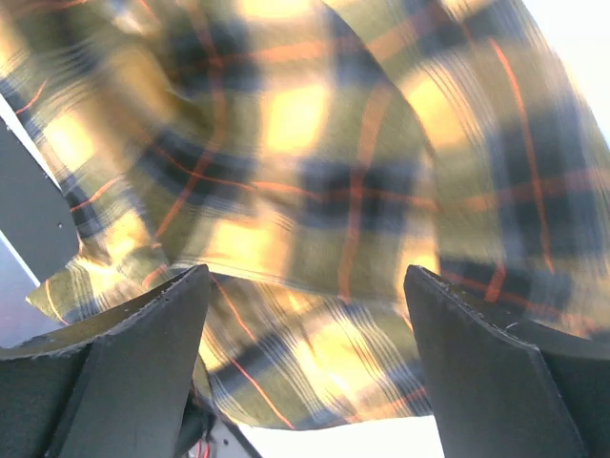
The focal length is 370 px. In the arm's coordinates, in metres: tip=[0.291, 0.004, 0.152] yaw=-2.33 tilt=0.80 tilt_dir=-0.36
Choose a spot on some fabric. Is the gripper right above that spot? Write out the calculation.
Fabric: pixel (310, 148)
Spot straight below the gripper: (369, 223)
Error right in the picture ~ -0.043 m
Error up in the picture ~ 0.051 m
Picture right, in the arm's axes = (cos(yaw), sin(yaw)) = (cos(-2.33), sin(-2.33)) = (-0.688, -0.725)
Picture up, in the arm's axes = (-sin(yaw), cos(yaw)) = (0.725, -0.688)
Move = error right * picture right + error up * picture up = -0.043 * (-0.688, -0.725) + 0.051 * (0.725, -0.688) = (0.067, -0.004) m
Target = tip + move = (0.291, 0.004) + (0.067, -0.004) = (0.358, 0.000) m
Length of the move = sqrt(0.067**2 + (-0.004)**2) = 0.067 m
Lined up (within 0.02 m)? 0.067 >= 0.02, so no
